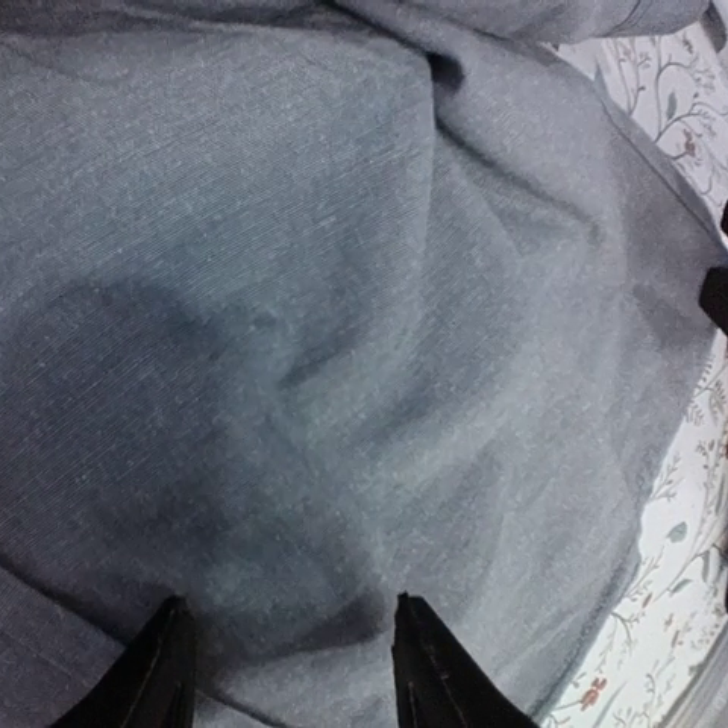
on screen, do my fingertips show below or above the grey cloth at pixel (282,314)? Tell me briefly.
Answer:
The fingertips appear below the grey cloth at pixel (282,314) in the picture.
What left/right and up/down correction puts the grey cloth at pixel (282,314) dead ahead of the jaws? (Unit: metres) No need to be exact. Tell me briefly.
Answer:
Slide 0.00 meters left and 0.05 meters up.
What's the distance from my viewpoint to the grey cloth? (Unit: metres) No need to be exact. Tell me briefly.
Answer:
Depth: 0.10 meters.
